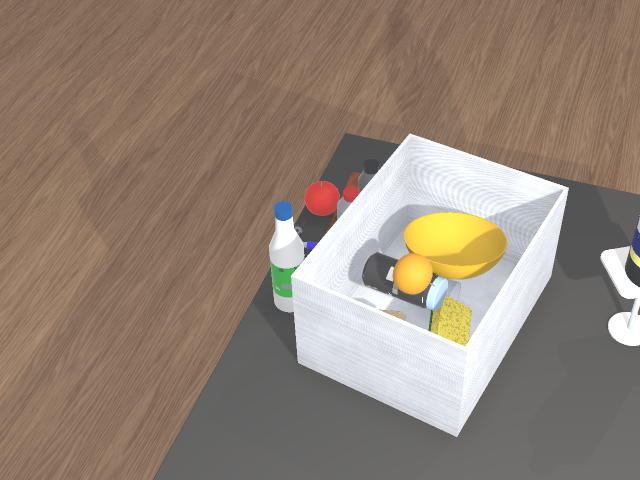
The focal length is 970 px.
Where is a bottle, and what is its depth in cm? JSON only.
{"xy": [284, 256], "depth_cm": 164.6}
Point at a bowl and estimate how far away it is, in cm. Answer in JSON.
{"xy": [456, 243], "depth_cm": 173.1}
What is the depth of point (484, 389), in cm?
161.1
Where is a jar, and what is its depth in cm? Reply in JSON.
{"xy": [384, 282], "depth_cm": 161.9}
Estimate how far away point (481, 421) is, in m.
1.57
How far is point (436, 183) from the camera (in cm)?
178.3
